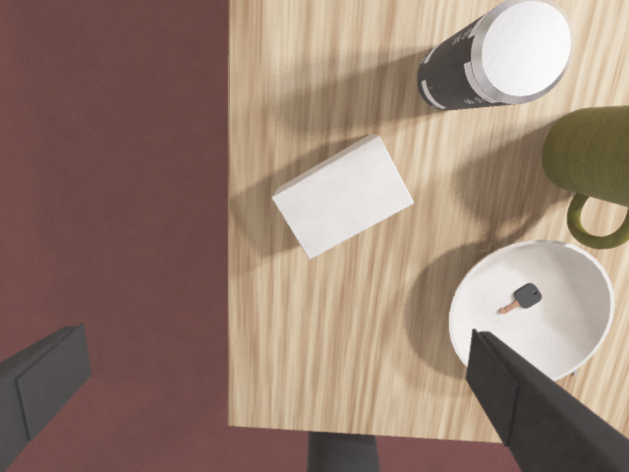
Q1. Based on this wrist cam shot, is the can left of where the TCP is now? (yes/no)
A1. No.

Q2. Fingertips: closer than 100 millimetres to the mug? (yes/no)
A2. No.

Q3. My fingers vs the box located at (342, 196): how far apart, left to right? In millimetres, please.
A3. Right by 31 millimetres.

Q4. Is the key still farther away than 330 millimetres along the line the tool tip is pointing? (yes/no)
A4. No.

Q5. Which direction, left or right, aligns the end effector with the bowl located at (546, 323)?
A5. Right.

Q6. Relative to the gripper, how far over to the left or right is the key? In millimetres, please.
A6. Right by 208 millimetres.

